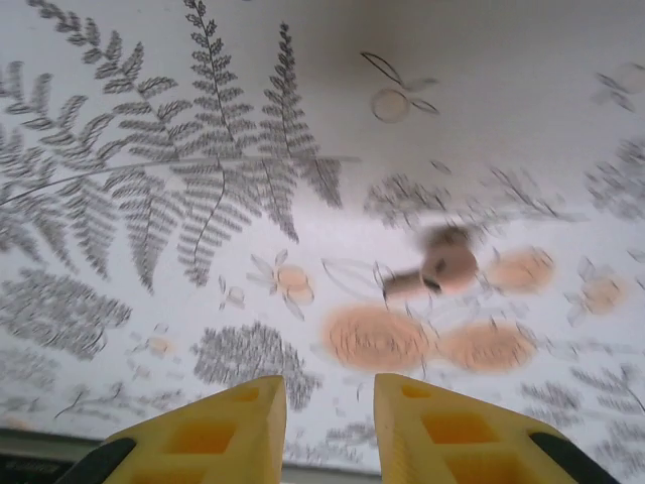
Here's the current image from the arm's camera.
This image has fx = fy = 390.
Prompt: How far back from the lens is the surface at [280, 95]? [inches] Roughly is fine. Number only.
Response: 4

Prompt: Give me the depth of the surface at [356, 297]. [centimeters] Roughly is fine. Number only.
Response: 14

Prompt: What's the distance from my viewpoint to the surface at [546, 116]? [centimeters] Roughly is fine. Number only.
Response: 9

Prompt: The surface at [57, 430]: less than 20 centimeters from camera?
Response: No.

